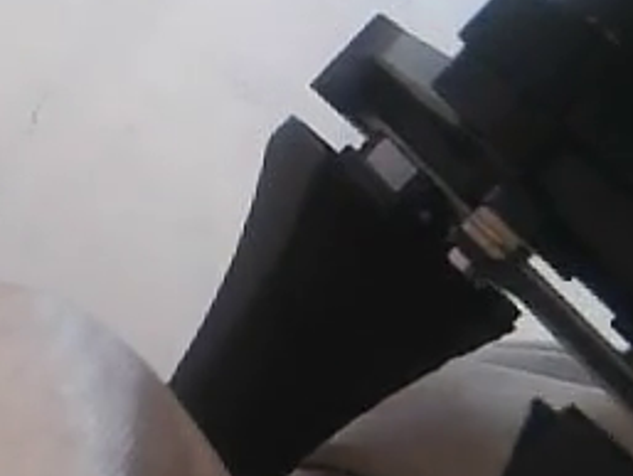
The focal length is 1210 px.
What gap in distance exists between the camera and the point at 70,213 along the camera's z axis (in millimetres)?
426

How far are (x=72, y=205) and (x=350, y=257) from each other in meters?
0.233

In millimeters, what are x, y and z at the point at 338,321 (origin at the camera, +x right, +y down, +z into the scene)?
(4, 15, 223)

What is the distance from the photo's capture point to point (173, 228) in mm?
444

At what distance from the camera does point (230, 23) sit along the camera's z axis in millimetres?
520

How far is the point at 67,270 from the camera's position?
413mm

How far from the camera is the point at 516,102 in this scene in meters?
0.164

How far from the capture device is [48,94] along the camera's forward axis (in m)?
0.454

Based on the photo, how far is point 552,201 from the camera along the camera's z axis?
0.160 meters

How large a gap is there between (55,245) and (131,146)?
5.9 centimetres

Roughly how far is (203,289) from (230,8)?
0.147 meters

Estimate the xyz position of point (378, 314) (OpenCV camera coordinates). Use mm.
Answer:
(11, 14, 224)

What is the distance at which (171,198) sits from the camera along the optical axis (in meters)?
0.452

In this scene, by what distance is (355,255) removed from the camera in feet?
0.706

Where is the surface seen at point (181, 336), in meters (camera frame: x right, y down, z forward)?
(-0.047, 0.034, 0.418)
